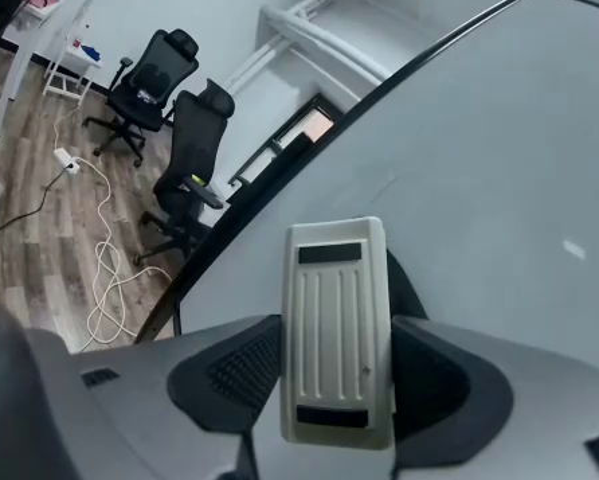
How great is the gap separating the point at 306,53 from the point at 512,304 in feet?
9.05

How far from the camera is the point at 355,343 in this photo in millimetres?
81

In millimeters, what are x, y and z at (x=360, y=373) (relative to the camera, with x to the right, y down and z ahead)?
(24, 57, 76)

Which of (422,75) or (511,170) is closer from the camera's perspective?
(511,170)

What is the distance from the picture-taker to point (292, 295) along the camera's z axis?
0.10 meters

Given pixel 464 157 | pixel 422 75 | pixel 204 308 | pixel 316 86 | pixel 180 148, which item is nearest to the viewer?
pixel 464 157

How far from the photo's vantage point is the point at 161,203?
1.11 meters

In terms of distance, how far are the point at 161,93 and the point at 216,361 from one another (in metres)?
2.32

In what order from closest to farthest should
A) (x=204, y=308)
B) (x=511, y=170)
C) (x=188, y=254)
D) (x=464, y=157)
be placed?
(x=511, y=170)
(x=464, y=157)
(x=204, y=308)
(x=188, y=254)

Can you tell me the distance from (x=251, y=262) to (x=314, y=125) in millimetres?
2458

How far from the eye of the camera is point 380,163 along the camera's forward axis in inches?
6.44

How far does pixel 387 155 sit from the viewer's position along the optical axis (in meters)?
0.16

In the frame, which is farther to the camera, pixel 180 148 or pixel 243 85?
pixel 243 85

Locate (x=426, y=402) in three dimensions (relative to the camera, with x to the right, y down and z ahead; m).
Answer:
(0.041, 0.058, 0.052)

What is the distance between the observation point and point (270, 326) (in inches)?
3.39

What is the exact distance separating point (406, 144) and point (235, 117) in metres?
2.68

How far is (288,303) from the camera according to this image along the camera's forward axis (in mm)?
97

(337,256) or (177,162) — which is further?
(177,162)

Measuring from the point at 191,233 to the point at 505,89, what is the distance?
1.36 metres

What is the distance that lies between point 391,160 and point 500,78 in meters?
0.15

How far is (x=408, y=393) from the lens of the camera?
63mm

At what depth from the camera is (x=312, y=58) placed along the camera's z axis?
5.918 feet

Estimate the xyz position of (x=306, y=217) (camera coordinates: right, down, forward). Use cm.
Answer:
(0.7, -2.2, 19.8)
